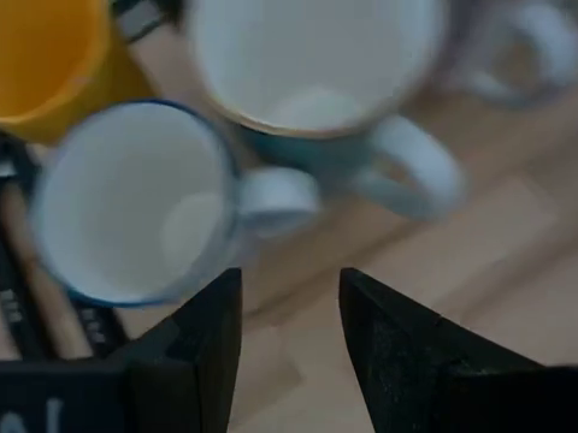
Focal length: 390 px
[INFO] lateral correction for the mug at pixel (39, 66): left
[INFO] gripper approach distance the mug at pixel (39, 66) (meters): 0.146
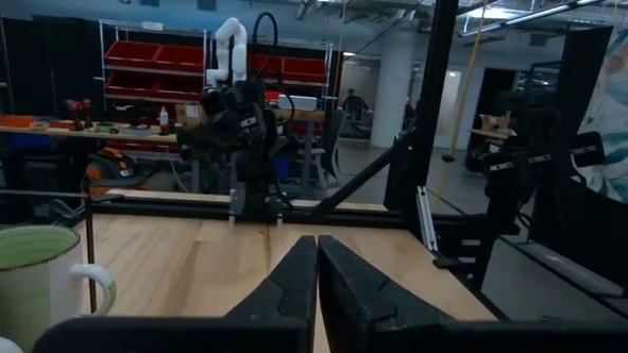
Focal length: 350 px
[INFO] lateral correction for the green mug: left
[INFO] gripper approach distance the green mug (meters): 0.131
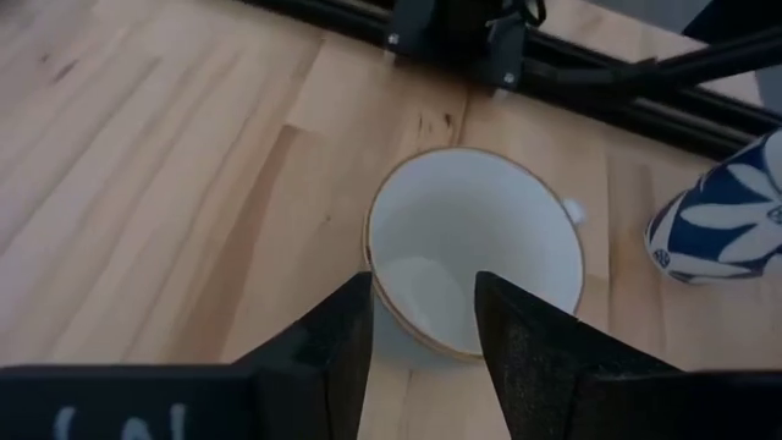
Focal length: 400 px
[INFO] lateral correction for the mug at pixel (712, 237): right
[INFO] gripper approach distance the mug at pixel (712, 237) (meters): 0.149
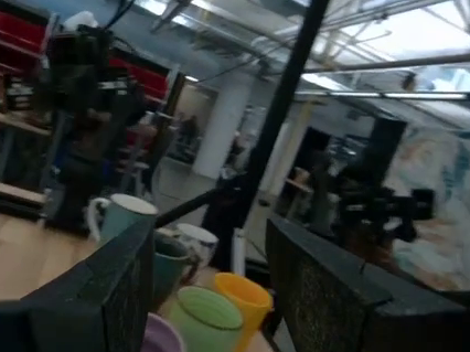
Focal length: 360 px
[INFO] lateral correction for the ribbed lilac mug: left
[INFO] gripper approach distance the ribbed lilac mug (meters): 0.177
